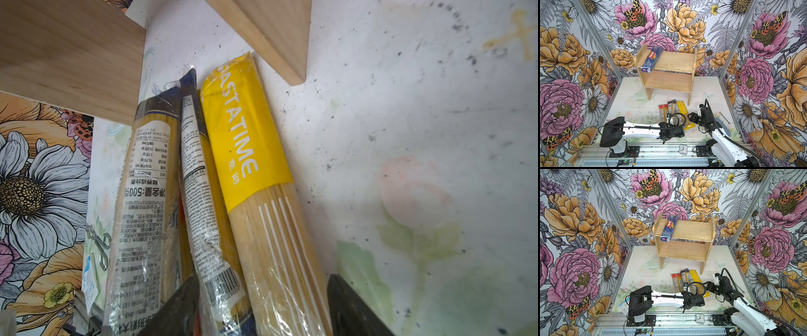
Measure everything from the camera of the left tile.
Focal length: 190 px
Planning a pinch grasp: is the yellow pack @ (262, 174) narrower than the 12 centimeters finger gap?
Yes.
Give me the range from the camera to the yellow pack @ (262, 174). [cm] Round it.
15 centimeters.
